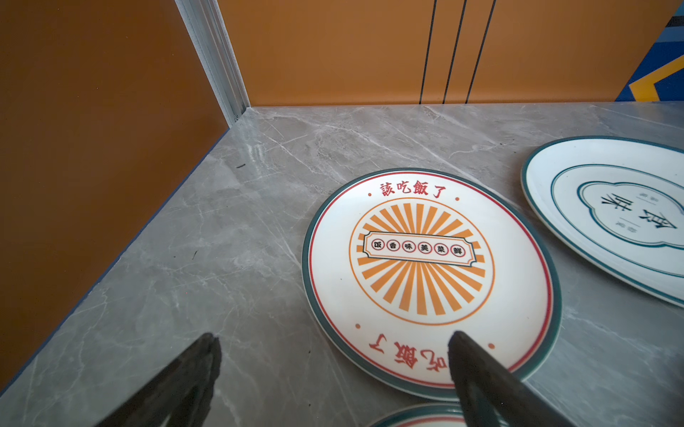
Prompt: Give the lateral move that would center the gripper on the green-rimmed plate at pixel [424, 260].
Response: 3.0 in right.

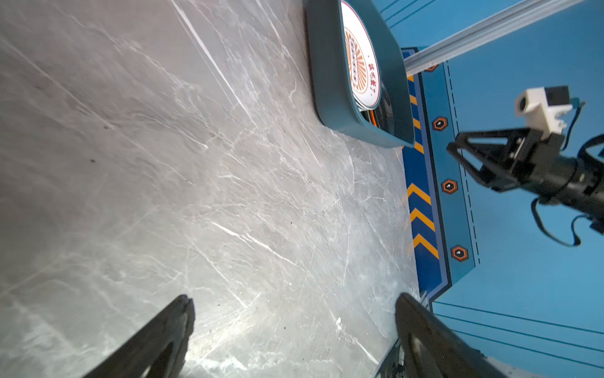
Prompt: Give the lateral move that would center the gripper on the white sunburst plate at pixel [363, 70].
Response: 5.6 in right.

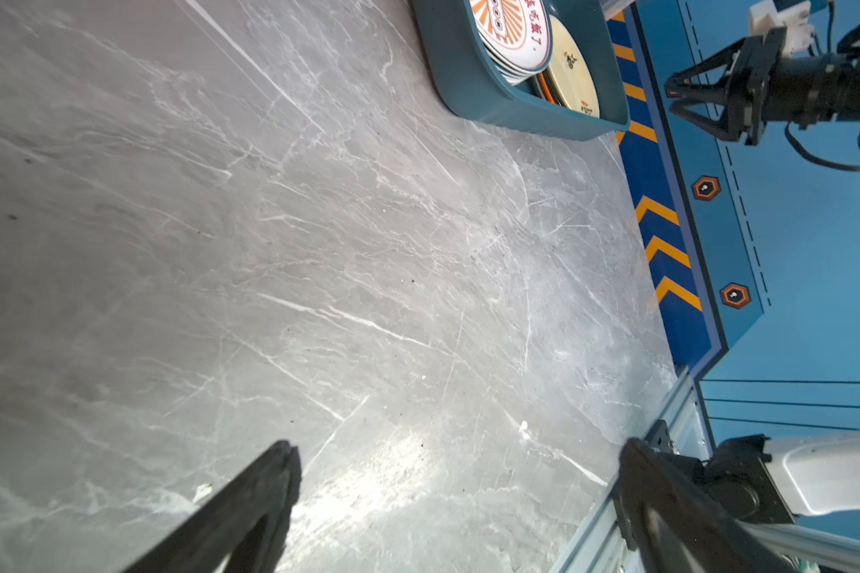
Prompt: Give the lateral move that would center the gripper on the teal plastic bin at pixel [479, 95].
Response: 0.9 in right.

